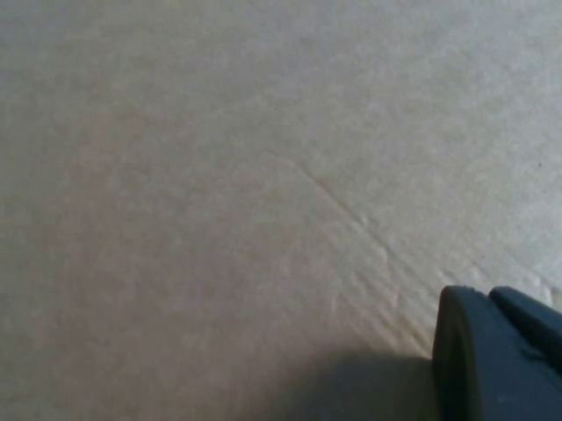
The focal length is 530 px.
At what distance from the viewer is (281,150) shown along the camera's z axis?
0.183 metres

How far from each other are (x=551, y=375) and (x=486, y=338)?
0.013 meters

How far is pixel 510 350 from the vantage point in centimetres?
8.7

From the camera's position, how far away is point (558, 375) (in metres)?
0.080

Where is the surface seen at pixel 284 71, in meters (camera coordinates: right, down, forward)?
(0.004, -0.056, 0.204)

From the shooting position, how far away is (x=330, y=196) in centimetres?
17.5

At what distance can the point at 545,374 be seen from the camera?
0.262 feet

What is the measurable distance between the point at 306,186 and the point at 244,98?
0.147ft

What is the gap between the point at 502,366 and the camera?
0.082m

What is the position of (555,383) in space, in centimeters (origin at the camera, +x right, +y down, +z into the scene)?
(4.0, 2.4, 7.7)

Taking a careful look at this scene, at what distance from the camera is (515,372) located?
0.080 metres

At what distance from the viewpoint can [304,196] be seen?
0.174 m

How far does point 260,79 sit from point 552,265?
0.118 metres

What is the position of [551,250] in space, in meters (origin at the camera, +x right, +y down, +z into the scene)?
(0.084, 0.010, 0.164)

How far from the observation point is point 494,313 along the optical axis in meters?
0.100
